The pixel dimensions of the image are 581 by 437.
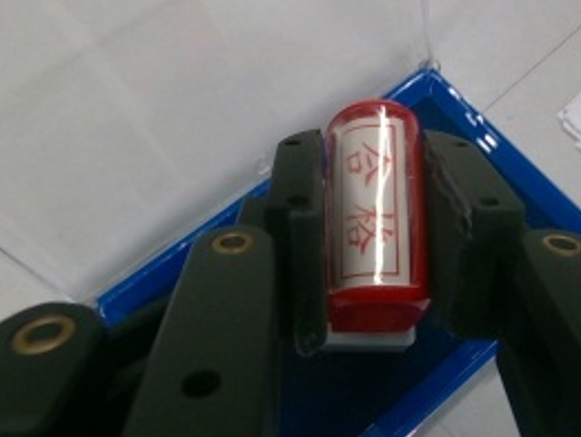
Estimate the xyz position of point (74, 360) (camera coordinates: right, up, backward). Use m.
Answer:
(-0.026, -0.017, -0.061)

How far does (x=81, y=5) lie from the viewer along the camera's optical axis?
0.205 m

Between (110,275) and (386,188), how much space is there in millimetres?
104

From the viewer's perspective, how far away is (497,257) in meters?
0.080

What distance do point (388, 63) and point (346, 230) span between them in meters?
0.107

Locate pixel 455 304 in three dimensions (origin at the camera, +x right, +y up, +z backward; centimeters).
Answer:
(3.0, -1.6, -8.6)

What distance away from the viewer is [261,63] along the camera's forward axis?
188 millimetres

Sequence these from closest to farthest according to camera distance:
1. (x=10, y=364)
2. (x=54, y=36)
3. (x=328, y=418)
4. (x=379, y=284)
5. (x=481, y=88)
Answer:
1. (x=10, y=364)
2. (x=379, y=284)
3. (x=328, y=418)
4. (x=481, y=88)
5. (x=54, y=36)

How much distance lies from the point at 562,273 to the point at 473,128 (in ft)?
0.312

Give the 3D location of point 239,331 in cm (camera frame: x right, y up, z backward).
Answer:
(-0.6, -1.4, -6.2)

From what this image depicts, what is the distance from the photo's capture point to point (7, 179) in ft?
0.588

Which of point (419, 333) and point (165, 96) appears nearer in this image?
point (419, 333)

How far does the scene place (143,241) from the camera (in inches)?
6.56

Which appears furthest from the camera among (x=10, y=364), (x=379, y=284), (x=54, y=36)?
(x=54, y=36)

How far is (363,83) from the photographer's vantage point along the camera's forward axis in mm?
181

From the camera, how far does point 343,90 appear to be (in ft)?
0.592

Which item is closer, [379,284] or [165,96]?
[379,284]

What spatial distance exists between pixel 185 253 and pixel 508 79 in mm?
133

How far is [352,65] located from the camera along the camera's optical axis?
184 mm

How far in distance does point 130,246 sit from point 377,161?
0.323ft

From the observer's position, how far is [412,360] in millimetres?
131

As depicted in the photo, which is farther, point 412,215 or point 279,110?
point 279,110

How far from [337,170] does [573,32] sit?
14.1cm
